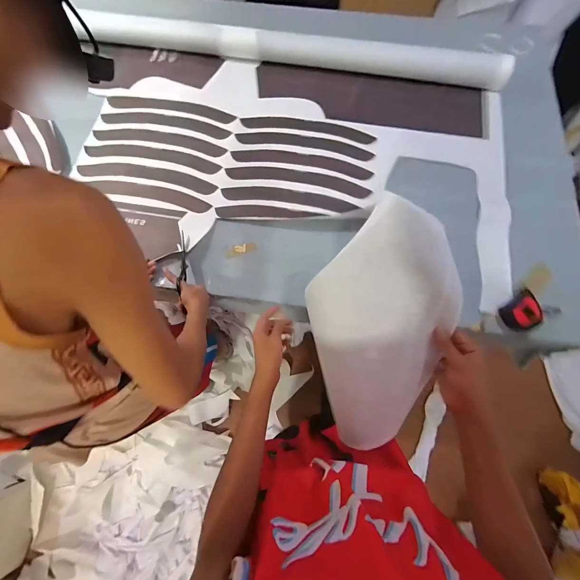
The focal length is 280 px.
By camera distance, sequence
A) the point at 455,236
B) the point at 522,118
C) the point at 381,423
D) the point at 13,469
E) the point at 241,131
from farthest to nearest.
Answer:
the point at 13,469, the point at 522,118, the point at 241,131, the point at 455,236, the point at 381,423

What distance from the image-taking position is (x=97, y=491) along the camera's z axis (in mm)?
1170

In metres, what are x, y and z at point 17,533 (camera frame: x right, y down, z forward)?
(-1.060, 0.947, 1.099)

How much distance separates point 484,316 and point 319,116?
79.4 centimetres

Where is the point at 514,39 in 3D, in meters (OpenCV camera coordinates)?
(0.793, -0.885, 1.000)

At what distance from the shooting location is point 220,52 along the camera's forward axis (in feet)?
3.415

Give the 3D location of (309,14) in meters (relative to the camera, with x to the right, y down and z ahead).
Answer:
(0.078, -1.115, 1.144)

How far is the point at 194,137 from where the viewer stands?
94.5 cm

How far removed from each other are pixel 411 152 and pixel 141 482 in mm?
1631

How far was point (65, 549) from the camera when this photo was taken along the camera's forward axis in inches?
43.77

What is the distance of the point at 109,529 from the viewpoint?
113.9cm

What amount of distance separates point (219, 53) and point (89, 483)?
178.9 centimetres

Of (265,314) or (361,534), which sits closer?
(361,534)

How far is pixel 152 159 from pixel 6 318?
2.782 ft

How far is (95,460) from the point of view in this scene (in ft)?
4.000

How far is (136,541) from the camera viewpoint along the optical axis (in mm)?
1108

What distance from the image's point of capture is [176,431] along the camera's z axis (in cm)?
125.3

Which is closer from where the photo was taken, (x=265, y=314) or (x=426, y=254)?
(x=426, y=254)

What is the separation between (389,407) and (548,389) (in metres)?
1.318

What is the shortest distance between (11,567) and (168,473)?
619mm

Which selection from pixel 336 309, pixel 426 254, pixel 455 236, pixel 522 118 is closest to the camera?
pixel 426 254

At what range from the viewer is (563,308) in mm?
1170

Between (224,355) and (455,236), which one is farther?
(224,355)
